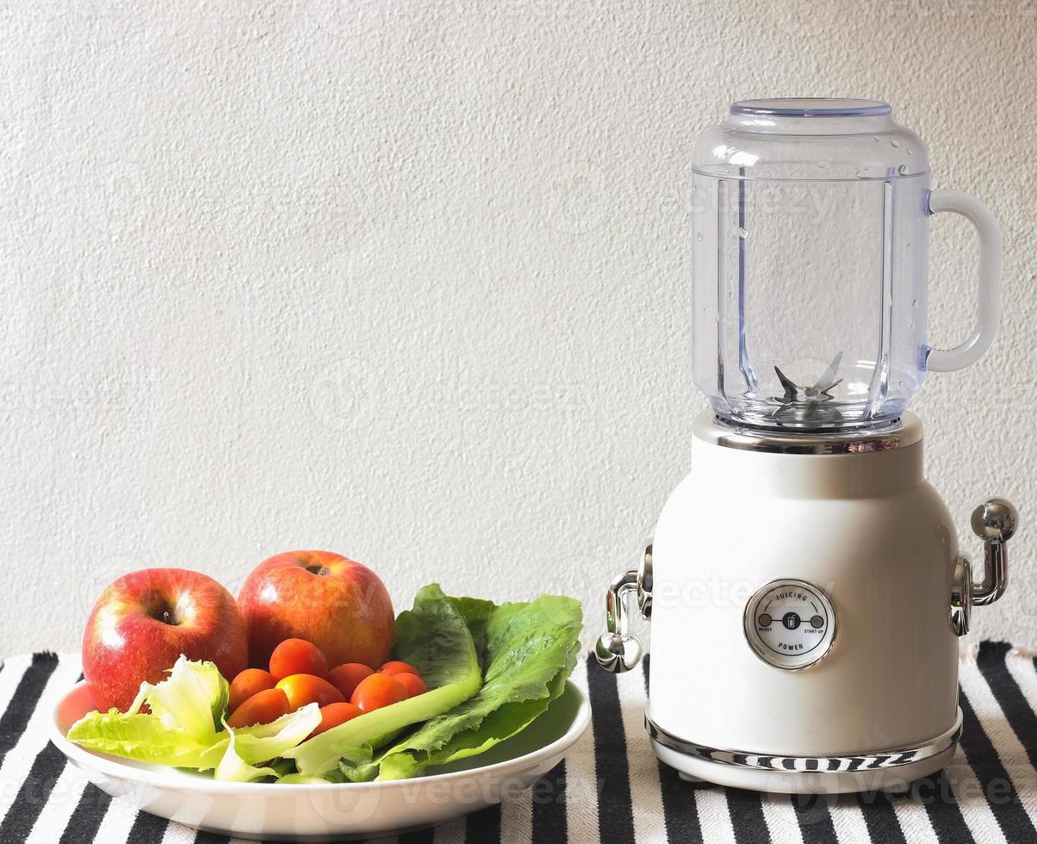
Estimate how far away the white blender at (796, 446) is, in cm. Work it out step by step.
Edges: (888, 106), (753, 791)
Physical size: about 30.6 cm
Apparent size = sqrt((888 - 753)^2 + (791 - 106)^2) = 698 px
Focal length: about 2990 px
Distance from the camera = focal length * physical size / apparent size = 2990 * 30.6 / 698 = 131.1 cm
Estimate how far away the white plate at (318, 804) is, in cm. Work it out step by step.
Edges: (50, 737), (586, 733)
Physical size: about 22.7 cm
Apparent size = sqrt((586 - 50)^2 + (737 - 733)^2) = 536 px
Distance from the camera = focal length * physical size / apparent size = 2990 * 22.7 / 536 = 126.6 cm
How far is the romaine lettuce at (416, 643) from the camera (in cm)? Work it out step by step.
Edges: (449, 598), (302, 775)
Physical size: about 10.5 cm
Apparent size = sqrt((449 - 302)^2 + (775 - 598)^2) = 230 px
Distance from the camera = focal length * physical size / apparent size = 2990 * 10.5 / 230 = 136.5 cm
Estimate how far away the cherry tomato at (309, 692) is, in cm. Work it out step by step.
Edges: (275, 687), (344, 700)
Physical size: about 3.0 cm
Apparent size = sqrt((344 - 275)^2 + (700 - 687)^2) = 70 px
Distance from the camera = focal length * physical size / apparent size = 2990 * 3.0 / 70 = 128.1 cm
